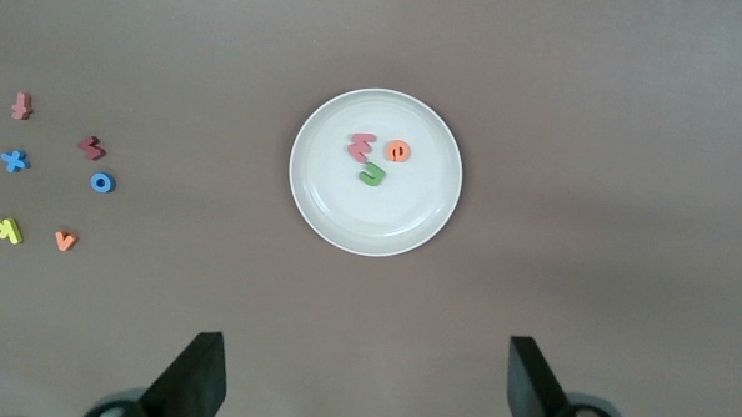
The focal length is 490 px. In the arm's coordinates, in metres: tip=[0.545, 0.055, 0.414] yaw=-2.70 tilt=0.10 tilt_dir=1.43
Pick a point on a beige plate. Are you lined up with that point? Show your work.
Beige plate: at (336, 212)
Spot straight below the gripper: (408, 151)
Offset right in the picture ≈ -0.089 m
Offset up in the picture ≈ -0.075 m
Picture right, in the arm's axes = (cos(yaw), sin(yaw)) = (cos(-2.70), sin(-2.70)) = (-0.904, -0.427)
Picture up, in the arm's axes = (-sin(yaw), cos(yaw)) = (0.427, -0.904)
Move = offset right × picture right + offset up × picture up = -0.089 × (-0.904, -0.427) + (-0.075) × (0.427, -0.904) = (0.048, 0.106) m
New position = tip + move = (0.545, 0.055) + (0.048, 0.106) = (0.593, 0.161) m
Distance to move = √(0.048² + 0.106²) = 0.116 m
Lined up (within 0.02 m)? 0.116 ≥ 0.02, so no
